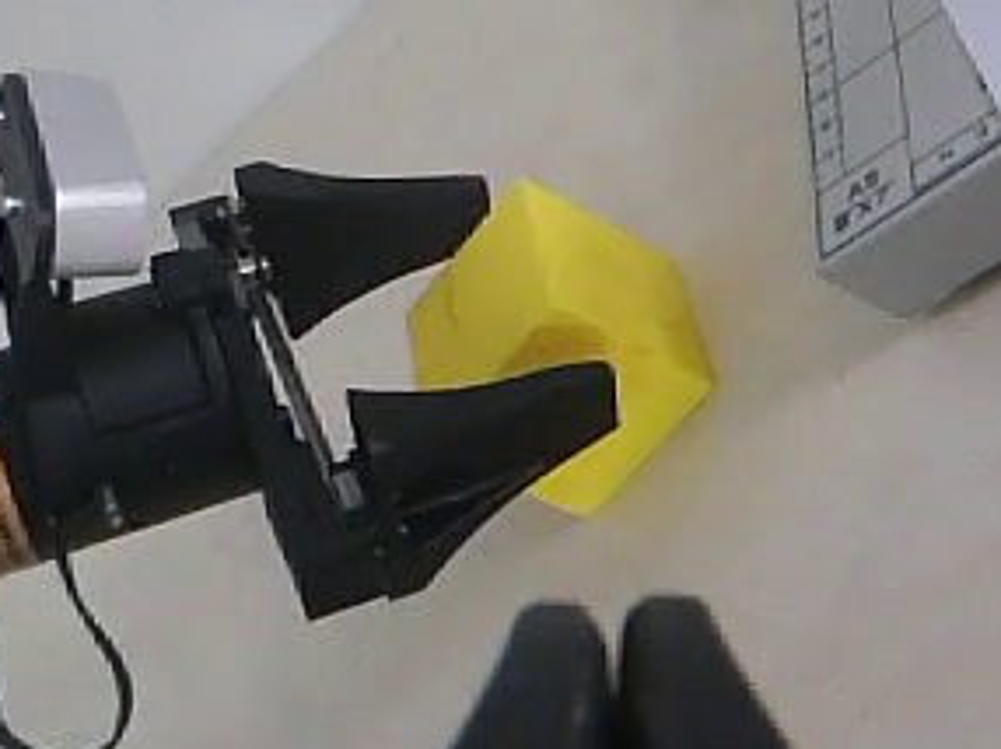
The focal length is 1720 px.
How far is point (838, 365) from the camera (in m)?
0.454
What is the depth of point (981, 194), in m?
0.390
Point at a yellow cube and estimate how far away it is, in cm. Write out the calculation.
Position in the image: (551, 285)
Edges: (467, 248), (668, 437)
Apparent size = √((668 − 467)² + (437 − 248)²) = 276 px
True size ≈ 8.1 cm
Depth = focal length × true size / apparent size = 1720 × 8.1 / 276 = 50.5 cm
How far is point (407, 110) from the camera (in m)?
0.761
